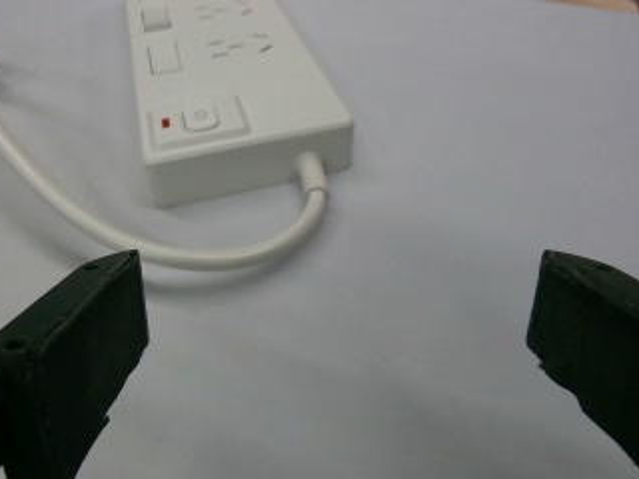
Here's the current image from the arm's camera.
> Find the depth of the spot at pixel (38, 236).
It's about 165mm away.
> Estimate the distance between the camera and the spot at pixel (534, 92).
239mm or so.
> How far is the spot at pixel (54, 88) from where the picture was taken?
About 232mm from the camera.
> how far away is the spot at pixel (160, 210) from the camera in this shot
The depth is 177mm.
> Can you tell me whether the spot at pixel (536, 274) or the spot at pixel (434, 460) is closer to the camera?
The closer one is the spot at pixel (434, 460).
